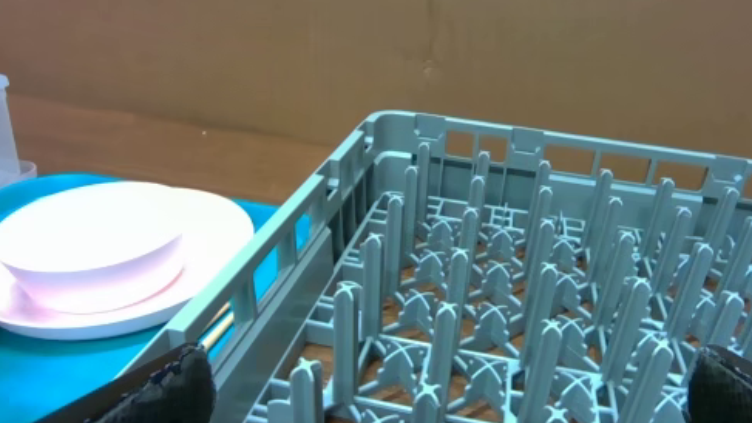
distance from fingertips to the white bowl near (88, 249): 12.9in
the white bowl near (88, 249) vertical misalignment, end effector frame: down: 3.9in
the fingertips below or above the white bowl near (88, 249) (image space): below
